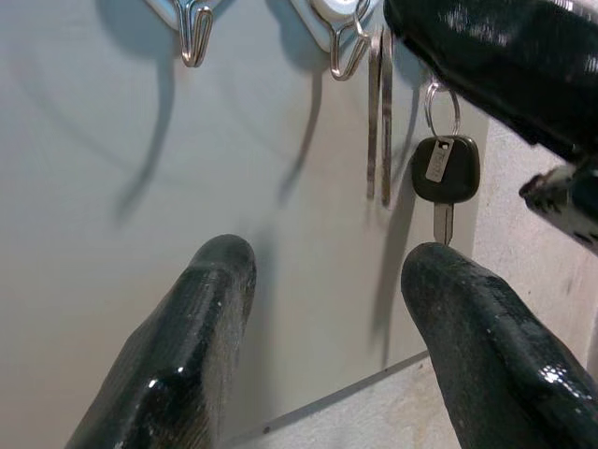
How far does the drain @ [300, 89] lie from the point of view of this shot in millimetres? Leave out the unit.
Not in frame
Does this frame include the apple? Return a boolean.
False
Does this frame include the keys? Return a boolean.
True
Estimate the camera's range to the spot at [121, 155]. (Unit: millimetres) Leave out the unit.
116
